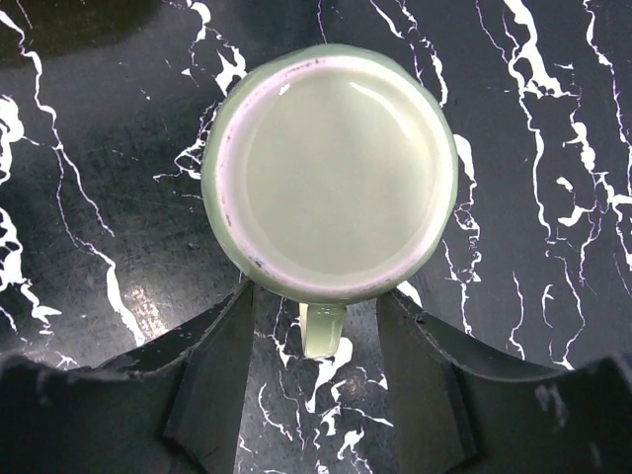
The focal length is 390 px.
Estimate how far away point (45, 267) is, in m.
0.19
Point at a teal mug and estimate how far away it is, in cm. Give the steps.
Location: (330, 167)
Endpoints: (233, 90), (414, 271)
Apparent size = sqrt((414 - 233)**2 + (271 - 90)**2) = 256 px
Real size ~ 7.6 cm
Distance from the camera = focal length * real size / apparent size = 390 * 7.6 / 256 = 11.6 cm
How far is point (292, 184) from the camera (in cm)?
11.0
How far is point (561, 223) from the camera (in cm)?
22.3
